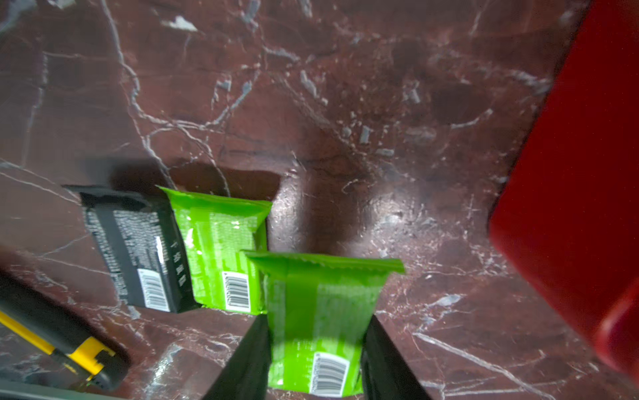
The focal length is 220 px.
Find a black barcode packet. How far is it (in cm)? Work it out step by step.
Pixel: (129, 221)
Opposite edges: (115, 190), (174, 312)
Apparent size = √((174 − 115)² + (312 − 190)²) = 136 px
Real size ≈ 7.1 cm
Distance from the camera = focal length × real size ÷ apparent size = 220 × 7.1 ÷ 136 = 11.5 cm
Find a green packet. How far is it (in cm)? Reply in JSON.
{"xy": [220, 224], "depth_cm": 11.0}
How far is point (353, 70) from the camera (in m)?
0.090
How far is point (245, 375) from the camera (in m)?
0.064
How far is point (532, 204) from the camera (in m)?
0.087
